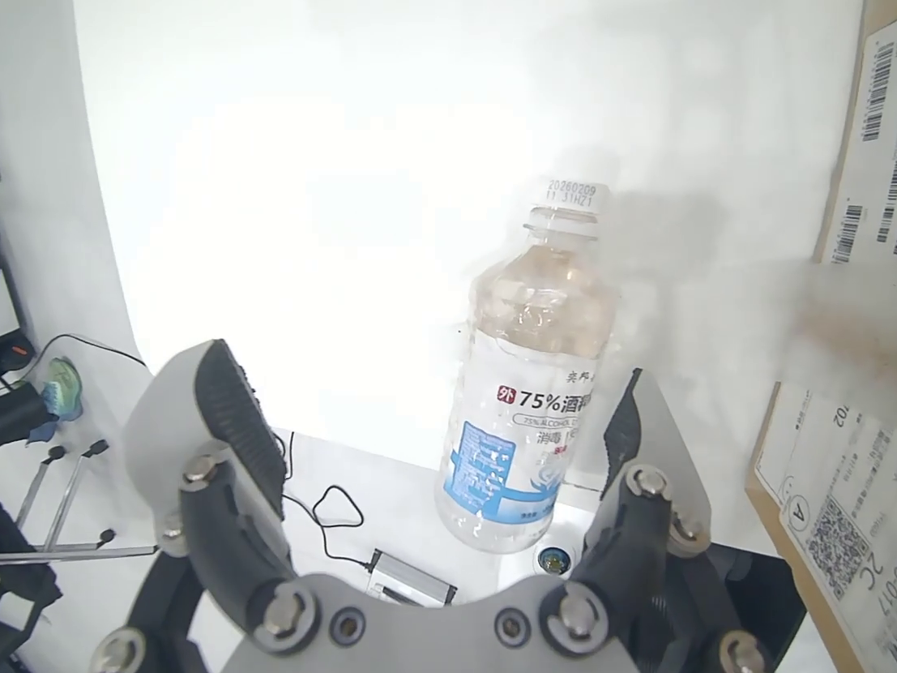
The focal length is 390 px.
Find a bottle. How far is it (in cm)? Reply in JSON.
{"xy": [543, 310], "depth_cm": 14.8}
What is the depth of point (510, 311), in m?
0.152
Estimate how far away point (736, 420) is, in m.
0.196
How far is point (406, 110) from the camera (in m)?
0.191
